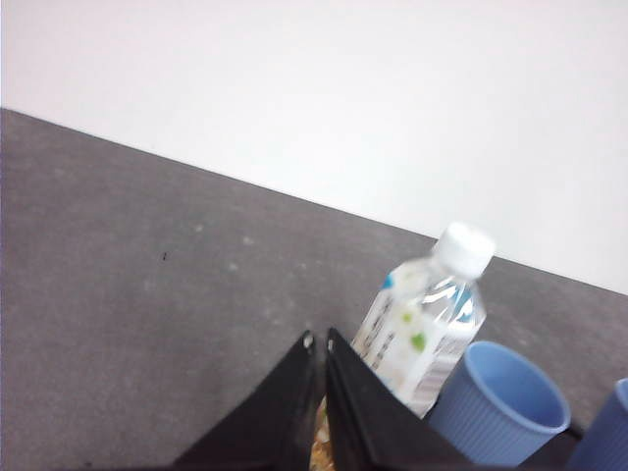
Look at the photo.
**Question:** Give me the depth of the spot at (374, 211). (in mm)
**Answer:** 837 millimetres.

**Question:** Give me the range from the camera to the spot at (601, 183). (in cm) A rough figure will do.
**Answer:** That's 88 centimetres.

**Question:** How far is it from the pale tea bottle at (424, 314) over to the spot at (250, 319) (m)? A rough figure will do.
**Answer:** Just about 0.25 metres.

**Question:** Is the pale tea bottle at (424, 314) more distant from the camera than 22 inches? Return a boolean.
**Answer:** false

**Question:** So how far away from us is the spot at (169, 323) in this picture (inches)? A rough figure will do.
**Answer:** Its depth is about 16 inches.

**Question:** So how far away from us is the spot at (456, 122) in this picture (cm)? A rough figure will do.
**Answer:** Depth: 77 centimetres.

